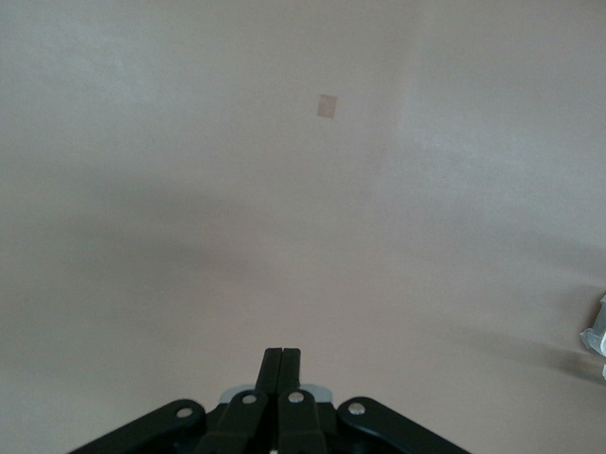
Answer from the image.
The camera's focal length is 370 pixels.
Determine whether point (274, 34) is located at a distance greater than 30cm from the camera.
Yep

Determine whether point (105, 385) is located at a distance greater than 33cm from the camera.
Yep

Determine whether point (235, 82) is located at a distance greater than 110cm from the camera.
Nope

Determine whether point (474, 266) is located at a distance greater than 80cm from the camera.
Nope

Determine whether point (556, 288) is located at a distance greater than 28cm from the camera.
Yep

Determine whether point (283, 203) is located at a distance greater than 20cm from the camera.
Yep

